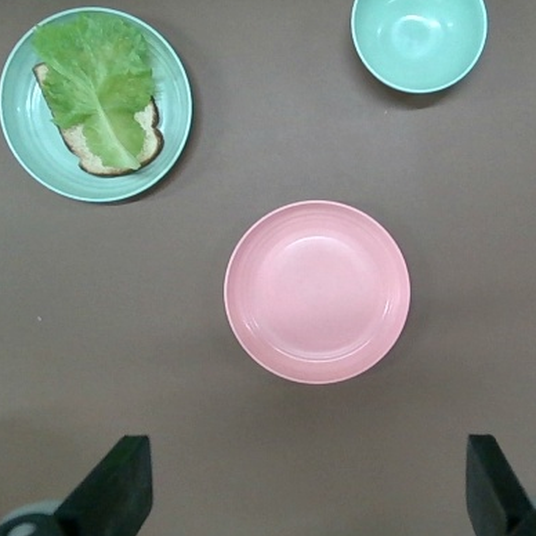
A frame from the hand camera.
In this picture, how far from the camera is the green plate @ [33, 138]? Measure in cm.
56.1
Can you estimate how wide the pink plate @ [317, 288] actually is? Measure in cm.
19.5
